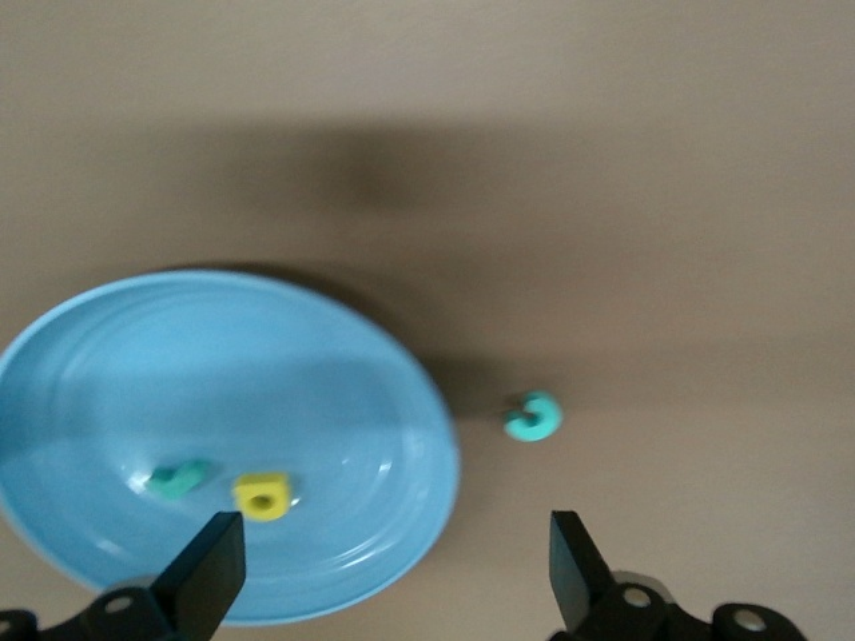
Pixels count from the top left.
How much approach distance remains between the fingertips and the blue plate at column 245, row 373? Measure in centimeters. A rough figure will do. Number only. Answer: 7
The blue plate at column 245, row 373 sits on which side of the fingers, left or right? Answer: left
